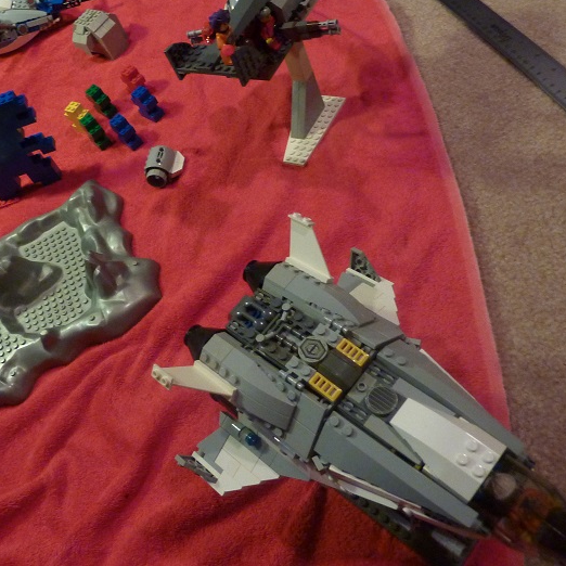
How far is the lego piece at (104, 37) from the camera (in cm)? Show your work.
Endpoints: (71, 38), (128, 38)
Physical size: about 8.1 cm
Size in the image = 128 - 71 = 57 px
Focal length: about 630 px
Depth = focal length * physical size / size in the image = 630 * 8.1 / 57 = 89.5 cm
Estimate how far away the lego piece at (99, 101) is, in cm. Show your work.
Endpoints: (89, 86), (113, 116)
Physical size: about 5.0 cm
Size in the image = sqrt((113 - 89)^2 + (116 - 86)^2) = 38 px
Depth = focal length * physical size / size in the image = 630 * 5.0 / 38 = 82.9 cm
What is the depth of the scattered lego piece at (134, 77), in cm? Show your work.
Endpoints: (125, 67), (138, 87)
Physical size: about 3.0 cm
Size in the image = sqrt((138 - 125)^2 + (87 - 67)^2) = 24 px
Depth = focal length * physical size / size in the image = 630 * 3.0 / 24 = 78.8 cm
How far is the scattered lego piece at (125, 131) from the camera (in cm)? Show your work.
Endpoints: (113, 116), (138, 148)
Physical size: about 4.9 cm
Size in the image = sqrt((138 - 113)^2 + (148 - 116)^2) = 41 px
Depth = focal length * physical size / size in the image = 630 * 4.9 / 41 = 75.3 cm
